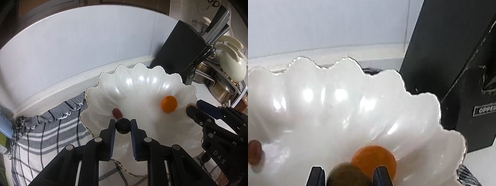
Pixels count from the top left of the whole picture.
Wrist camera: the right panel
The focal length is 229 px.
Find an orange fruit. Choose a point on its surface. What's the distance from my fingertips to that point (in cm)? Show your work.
Where the fingertips would meet: pixel (350, 174), depth ≈ 12.9 cm
Orange fruit: pixel (376, 154), depth ≈ 21.0 cm
Ahead = object depth - fingertip depth = 21.0 - 12.9 = 8.1 cm
Right of the fingertips ≈ 2.5 cm
Down from the fingertips ≈ 0.4 cm
Straight-line distance = sqrt(ahead^2 + right^2 + down^2) = sqrt(8.1^2 + 2.5^2 + 0.4^2) = 8.5 cm
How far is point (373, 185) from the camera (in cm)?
11.4
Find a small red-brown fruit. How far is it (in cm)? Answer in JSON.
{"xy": [254, 151], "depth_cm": 24.0}
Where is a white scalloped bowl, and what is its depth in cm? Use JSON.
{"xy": [322, 93], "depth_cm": 29.2}
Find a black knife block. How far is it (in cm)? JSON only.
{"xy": [474, 49], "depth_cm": 17.0}
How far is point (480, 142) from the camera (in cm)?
25.2
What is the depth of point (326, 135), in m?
0.274
